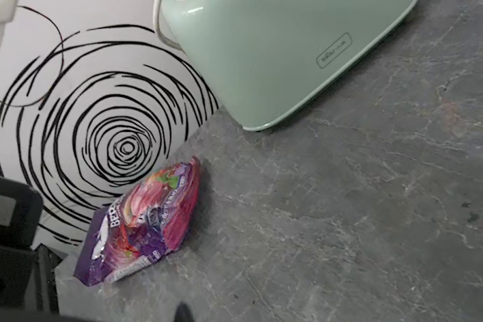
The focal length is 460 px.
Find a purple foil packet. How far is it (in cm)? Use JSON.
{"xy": [138, 225], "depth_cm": 48.0}
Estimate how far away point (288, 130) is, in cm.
48.6
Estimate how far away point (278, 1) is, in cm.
41.7
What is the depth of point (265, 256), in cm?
39.8
